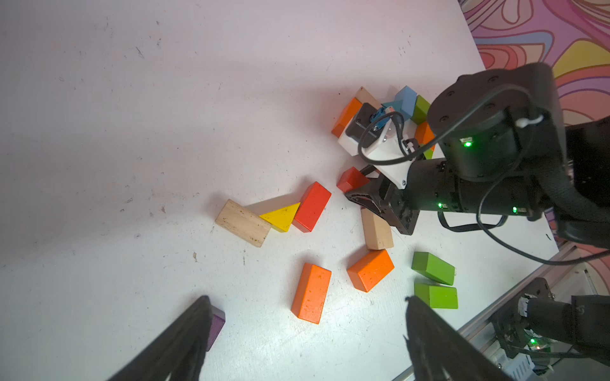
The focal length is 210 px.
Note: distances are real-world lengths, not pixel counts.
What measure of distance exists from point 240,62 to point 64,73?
0.661 ft

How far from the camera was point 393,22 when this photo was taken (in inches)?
19.11

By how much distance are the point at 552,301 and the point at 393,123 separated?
0.47 metres

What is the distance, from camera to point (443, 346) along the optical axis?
69 mm

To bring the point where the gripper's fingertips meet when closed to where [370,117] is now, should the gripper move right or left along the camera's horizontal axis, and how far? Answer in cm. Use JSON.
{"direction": "right", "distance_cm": 7.2}

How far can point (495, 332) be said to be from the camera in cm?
39.1

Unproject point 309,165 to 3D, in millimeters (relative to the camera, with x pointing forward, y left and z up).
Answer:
(328, -6, 32)

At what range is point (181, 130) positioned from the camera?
27.4 centimetres

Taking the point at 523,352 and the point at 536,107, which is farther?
the point at 523,352

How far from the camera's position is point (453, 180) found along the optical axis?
0.22m

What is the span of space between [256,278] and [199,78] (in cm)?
26.4

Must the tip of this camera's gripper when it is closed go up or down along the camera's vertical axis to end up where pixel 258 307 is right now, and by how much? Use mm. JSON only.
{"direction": "down", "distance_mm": 88}

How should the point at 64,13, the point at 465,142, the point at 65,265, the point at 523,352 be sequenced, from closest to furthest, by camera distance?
1. the point at 465,142
2. the point at 65,265
3. the point at 64,13
4. the point at 523,352

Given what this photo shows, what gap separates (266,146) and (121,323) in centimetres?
24.4

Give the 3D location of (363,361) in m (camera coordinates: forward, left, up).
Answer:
(0.294, -0.080, -0.226)

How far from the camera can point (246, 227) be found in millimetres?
248

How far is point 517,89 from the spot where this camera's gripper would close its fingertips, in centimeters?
19.1

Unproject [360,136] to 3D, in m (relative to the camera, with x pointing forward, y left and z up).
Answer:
(0.232, -0.060, 0.052)

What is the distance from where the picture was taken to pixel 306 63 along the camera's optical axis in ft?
1.22

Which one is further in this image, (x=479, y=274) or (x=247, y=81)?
(x=479, y=274)

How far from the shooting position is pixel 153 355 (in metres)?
0.06

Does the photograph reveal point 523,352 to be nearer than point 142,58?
No

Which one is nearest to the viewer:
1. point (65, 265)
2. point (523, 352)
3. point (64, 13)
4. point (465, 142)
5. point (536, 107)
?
point (536, 107)

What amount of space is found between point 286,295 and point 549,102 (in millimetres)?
293

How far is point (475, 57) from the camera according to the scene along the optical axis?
0.58m

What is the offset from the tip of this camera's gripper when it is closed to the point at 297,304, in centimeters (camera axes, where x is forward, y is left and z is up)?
(17.0, 1.0, -8.7)

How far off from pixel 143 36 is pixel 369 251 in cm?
42.6
